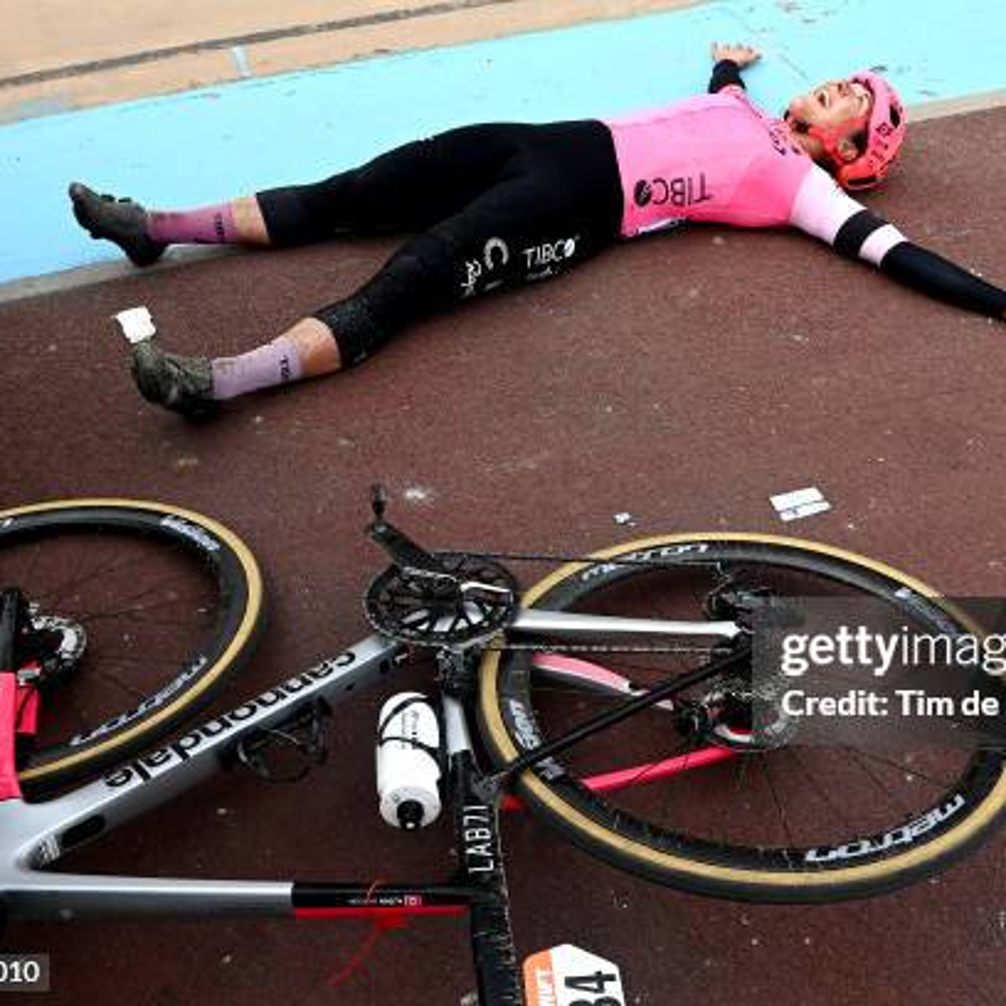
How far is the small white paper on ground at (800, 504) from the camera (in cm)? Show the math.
Opposite edges: (774, 510), (826, 498)
Physical size ≈ 16.1 cm
Size in the image = √((826 − 774)² + (510 − 498)²) = 53 px
Focal length ≈ 1220 px
Distance = focal length × physical size ÷ size in the image = 1220 × 16.1 ÷ 53 = 370.6 cm
